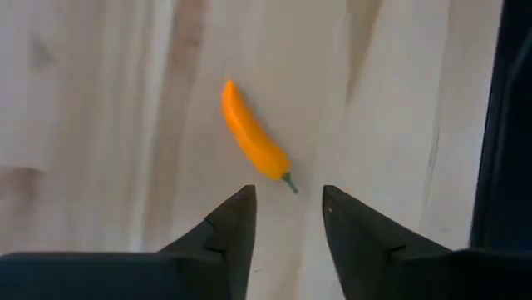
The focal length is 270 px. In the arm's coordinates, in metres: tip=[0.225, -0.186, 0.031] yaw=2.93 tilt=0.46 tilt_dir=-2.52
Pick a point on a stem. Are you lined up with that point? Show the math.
Stem: pixel (287, 177)
Going straight down, the gripper lands at: (263, 186)
Gap right in the picture ≈ 0.012 m
Gap up in the picture ≈ 0.005 m
Picture right, in the arm's axes = (cos(yaw), sin(yaw)) = (cos(2.93), sin(2.93)) = (-0.978, 0.210)
Picture up, in the arm's axes = (-sin(yaw), cos(yaw)) = (-0.210, -0.978)
Move = gap right × picture right + gap up × picture up = 0.012 × (-0.978, 0.210) + 0.005 × (-0.210, -0.978) = (-0.013, -0.002) m
Target = tip + move = (0.225, -0.186) + (-0.013, -0.002) = (0.212, -0.188) m
Length of the move = √((-0.013)² + (-0.002)²) = 0.013 m
Lined up (within 0.02 m)? 0.013 < 0.02, so yes
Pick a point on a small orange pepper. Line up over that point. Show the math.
Small orange pepper: pixel (264, 153)
Going straight down, the gripper lands at: (263, 186)
Gap right in the picture ≈ -0.003 m
Gap up in the picture ≈ 0.018 m
Picture right, in the arm's axes = (cos(yaw), sin(yaw)) = (cos(2.93), sin(2.93)) = (-0.978, 0.210)
Picture up, in the arm's axes = (-sin(yaw), cos(yaw)) = (-0.210, -0.978)
Move = gap right × picture right + gap up × picture up = -0.003 × (-0.978, 0.210) + 0.018 × (-0.210, -0.978) = (-0.001, -0.018) m
Target = tip + move = (0.225, -0.186) + (-0.001, -0.018) = (0.224, -0.204) m
Length of the move = √((-0.001)² + (-0.018)²) = 0.018 m
Already lined up (within 0.02 m)? 0.018 < 0.02, so yes
